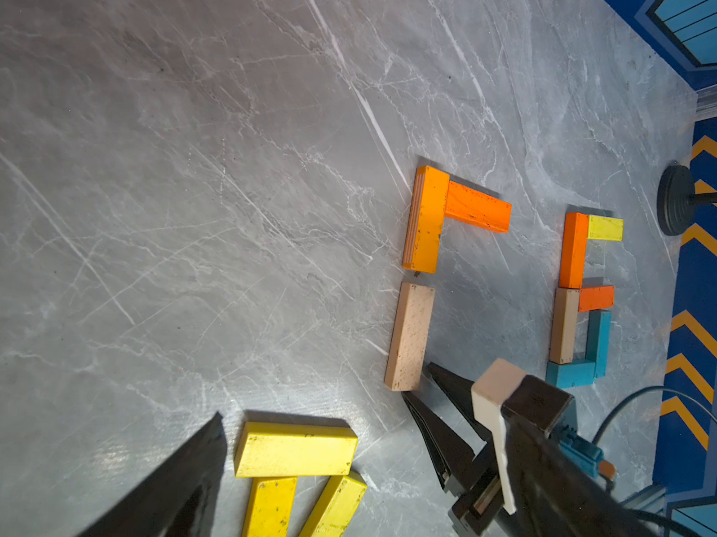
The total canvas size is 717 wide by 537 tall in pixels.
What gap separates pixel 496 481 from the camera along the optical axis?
8.15 inches

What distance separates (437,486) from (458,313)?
0.550 feet

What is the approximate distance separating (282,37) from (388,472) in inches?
13.70

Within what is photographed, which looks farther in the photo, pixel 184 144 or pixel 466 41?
pixel 466 41

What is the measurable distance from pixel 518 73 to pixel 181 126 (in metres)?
0.34

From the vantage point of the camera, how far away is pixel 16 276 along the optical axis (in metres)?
0.17

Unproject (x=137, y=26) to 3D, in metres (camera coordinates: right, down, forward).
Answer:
(-0.128, -0.132, 0.178)

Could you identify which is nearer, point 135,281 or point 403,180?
point 135,281

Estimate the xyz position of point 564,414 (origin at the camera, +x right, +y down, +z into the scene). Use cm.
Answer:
(11.0, 7.3, 15.7)

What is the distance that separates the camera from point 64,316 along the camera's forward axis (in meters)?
0.17

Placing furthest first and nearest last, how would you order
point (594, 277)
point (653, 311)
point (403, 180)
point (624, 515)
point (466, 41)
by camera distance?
point (653, 311)
point (594, 277)
point (466, 41)
point (403, 180)
point (624, 515)

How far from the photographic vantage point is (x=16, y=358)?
0.17 meters

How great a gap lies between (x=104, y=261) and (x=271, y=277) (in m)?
0.09

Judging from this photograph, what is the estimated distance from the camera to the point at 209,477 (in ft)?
0.28

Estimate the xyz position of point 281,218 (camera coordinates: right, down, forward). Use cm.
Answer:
(-5.6, -3.5, 22.2)

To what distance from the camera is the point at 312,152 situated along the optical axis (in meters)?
0.23

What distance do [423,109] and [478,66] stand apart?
86mm

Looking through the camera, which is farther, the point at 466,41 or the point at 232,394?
the point at 466,41

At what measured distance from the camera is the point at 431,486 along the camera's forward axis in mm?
307

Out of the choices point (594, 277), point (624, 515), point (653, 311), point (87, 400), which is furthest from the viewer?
point (653, 311)

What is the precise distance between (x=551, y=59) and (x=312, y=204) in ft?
1.12

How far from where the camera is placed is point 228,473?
22.3 cm

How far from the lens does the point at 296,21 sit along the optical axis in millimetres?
216
